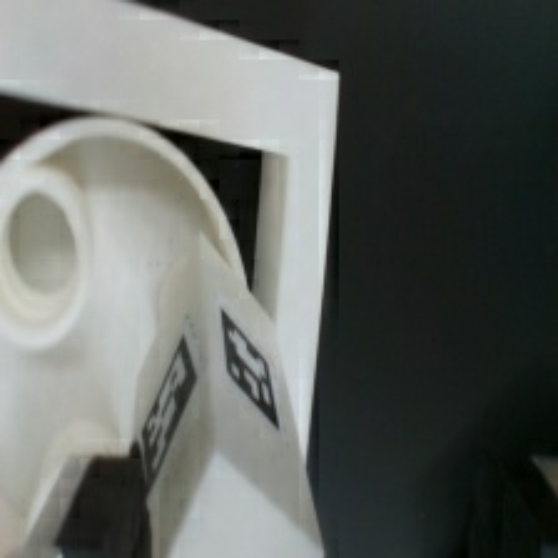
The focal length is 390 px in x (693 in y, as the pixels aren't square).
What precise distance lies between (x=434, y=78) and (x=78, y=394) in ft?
0.614

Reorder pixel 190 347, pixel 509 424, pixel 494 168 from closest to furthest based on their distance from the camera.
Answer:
pixel 190 347 < pixel 494 168 < pixel 509 424

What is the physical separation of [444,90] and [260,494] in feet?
0.573

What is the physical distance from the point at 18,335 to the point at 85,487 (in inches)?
2.90

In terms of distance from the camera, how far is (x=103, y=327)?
15.1 cm

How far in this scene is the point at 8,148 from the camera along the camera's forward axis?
13.9 centimetres

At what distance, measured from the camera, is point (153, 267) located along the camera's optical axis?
6.03 inches

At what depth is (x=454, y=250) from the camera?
8.97 inches

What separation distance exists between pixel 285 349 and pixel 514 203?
6.66 inches

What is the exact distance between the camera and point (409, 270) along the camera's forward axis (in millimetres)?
217

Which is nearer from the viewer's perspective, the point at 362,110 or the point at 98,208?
the point at 98,208

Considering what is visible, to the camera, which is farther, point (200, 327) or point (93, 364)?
point (93, 364)

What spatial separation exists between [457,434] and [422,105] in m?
0.120

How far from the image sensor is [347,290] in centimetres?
20.3

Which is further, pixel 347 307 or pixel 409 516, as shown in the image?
pixel 409 516

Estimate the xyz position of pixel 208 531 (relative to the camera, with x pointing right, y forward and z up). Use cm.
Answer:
(-1.6, 8.3, -3.0)

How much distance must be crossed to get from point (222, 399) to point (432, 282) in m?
0.165

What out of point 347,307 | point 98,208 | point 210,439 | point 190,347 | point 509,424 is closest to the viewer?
point 210,439

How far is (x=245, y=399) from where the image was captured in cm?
10.2

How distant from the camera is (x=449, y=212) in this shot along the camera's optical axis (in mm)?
223

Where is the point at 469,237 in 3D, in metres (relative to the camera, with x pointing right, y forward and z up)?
(0.109, 0.231, 0.012)

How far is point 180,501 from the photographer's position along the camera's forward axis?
0.083 metres

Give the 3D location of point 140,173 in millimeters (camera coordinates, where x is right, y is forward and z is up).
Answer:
(-53, 146, 21)
